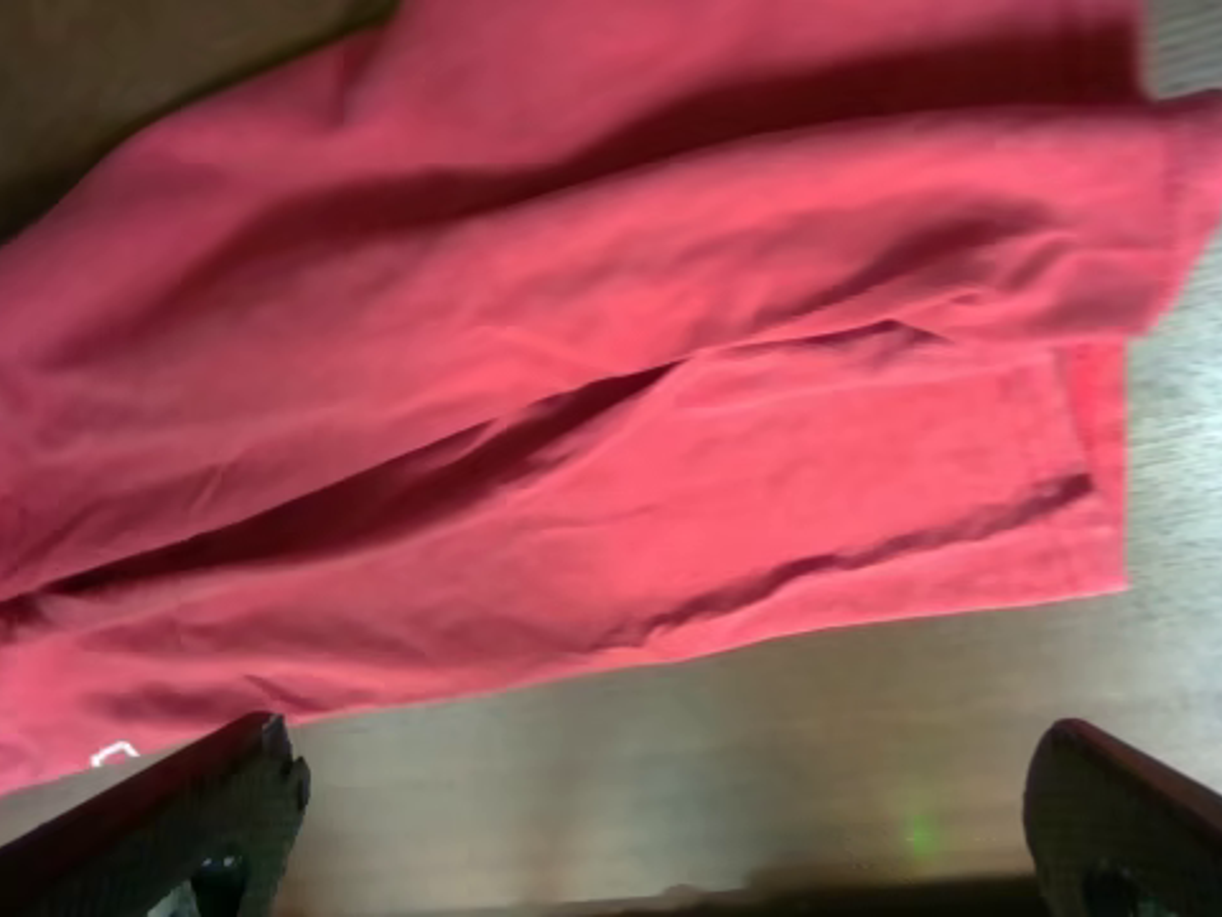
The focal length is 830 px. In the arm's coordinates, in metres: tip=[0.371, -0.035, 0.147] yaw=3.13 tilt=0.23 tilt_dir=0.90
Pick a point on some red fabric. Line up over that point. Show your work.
Red fabric: at (548, 355)
Going straight down, the gripper lands at: (741, 290)
Offset right in the image ≈ -0.052 m
Offset up in the image ≈ -0.023 m
Image right, in the arm's axes = (cos(yaw), sin(yaw)) = (cos(3.13), sin(3.13)) = (-1.000, 0.012)
Image up, in the arm's axes = (-sin(yaw), cos(yaw)) = (-0.012, -1.000)
Move = offset right × image right + offset up × image up = -0.052 × (-1.000, 0.012) + (-0.023) × (-0.012, -1.000) = (0.052, 0.022) m
Target = tip + move = (0.371, -0.035) + (0.052, 0.022) = (0.423, -0.013) m
Length of the move = √(0.052² + 0.022²) = 0.056 m
Lined up before the move (within 0.02 m)? 0.056 ≥ 0.02, so no
